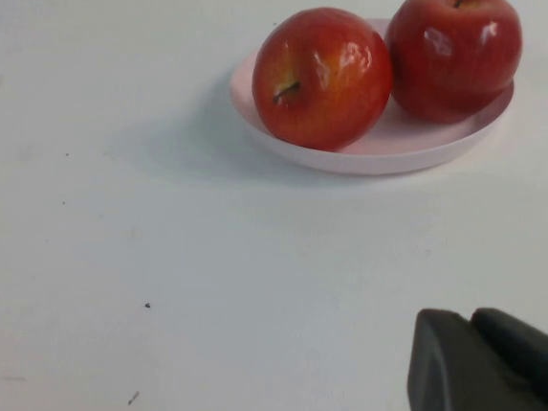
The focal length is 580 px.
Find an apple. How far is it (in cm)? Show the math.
Position in the image: (323, 78)
Edges: (299, 146), (344, 11)
Span in pixels = √((344 − 299)² + (146 − 11)²) = 142 px
Actual span ≈ 7.7 cm
Distance = focal length × actual span ÷ span in pixels = 580 × 7.7 ÷ 142 = 31.5 cm
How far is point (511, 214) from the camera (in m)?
0.31
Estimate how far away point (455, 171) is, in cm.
34.2
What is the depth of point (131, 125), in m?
0.41
